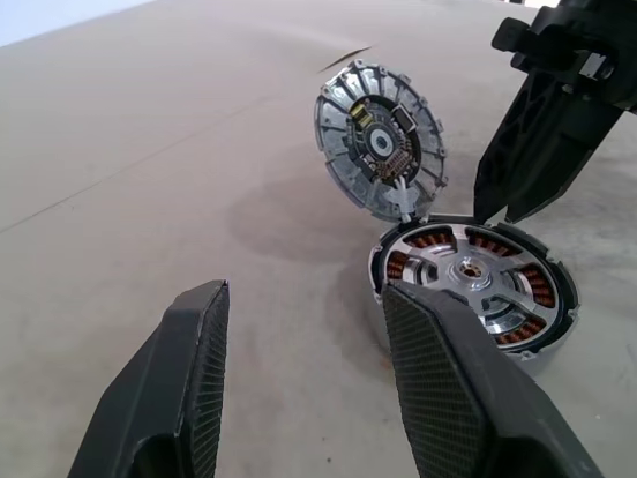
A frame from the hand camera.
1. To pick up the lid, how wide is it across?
81 millimeters
